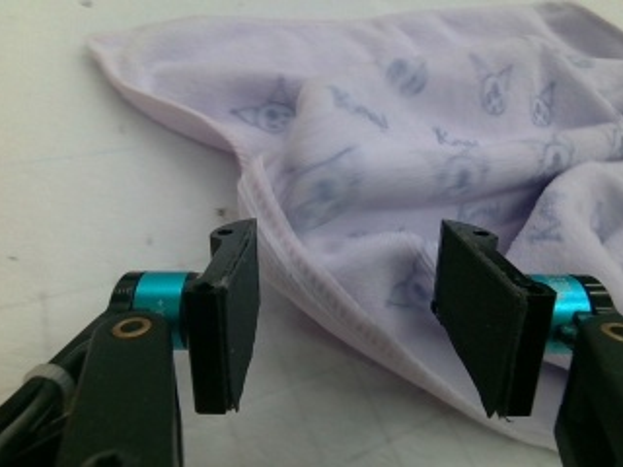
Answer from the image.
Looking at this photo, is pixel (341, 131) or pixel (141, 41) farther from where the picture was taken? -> pixel (141, 41)
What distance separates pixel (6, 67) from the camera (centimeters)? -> roughly 17.3 cm
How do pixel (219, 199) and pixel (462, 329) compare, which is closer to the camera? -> pixel (462, 329)
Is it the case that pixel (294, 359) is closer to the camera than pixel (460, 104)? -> yep
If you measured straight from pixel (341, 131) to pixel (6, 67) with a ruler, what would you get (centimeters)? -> roughly 14.5 cm
